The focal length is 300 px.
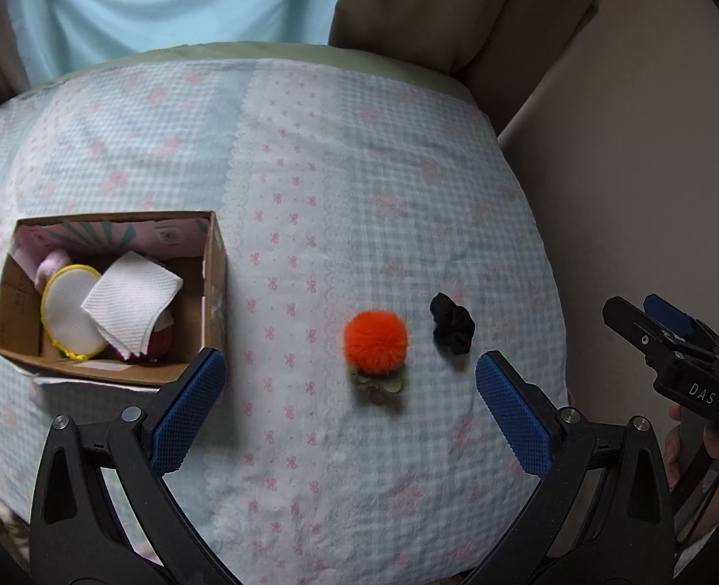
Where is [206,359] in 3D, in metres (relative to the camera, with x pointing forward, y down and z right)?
(0.100, 0.026, -0.057)

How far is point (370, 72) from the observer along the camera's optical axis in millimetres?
522

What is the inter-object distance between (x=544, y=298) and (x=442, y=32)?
0.637 meters

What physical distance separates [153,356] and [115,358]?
0.233 ft

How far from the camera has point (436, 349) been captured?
0.374m

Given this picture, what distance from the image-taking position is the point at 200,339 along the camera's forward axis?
1.007 ft

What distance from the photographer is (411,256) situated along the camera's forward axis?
407mm

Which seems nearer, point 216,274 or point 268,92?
point 216,274

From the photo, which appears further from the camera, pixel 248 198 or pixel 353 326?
pixel 248 198

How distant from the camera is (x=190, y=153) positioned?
1.219 feet

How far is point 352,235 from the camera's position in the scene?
397 mm

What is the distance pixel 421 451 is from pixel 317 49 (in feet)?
2.639

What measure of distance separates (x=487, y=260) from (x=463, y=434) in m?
0.264

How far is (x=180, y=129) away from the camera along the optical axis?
0.379 meters

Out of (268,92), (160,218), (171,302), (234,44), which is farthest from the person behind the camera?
(234,44)

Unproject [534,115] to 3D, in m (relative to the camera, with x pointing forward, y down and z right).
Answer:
(0.607, -0.470, 0.489)

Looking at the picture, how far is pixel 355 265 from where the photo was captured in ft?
1.267

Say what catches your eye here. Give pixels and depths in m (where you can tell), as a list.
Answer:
- cardboard box [215, 280]
- white cloth [133, 300]: 0.244 m
- blue-and-white checked cover [352, 174]: 0.427 m
- black scrunchie [452, 330]: 0.354 m
- orange fluffy pompom [375, 342]: 0.303 m
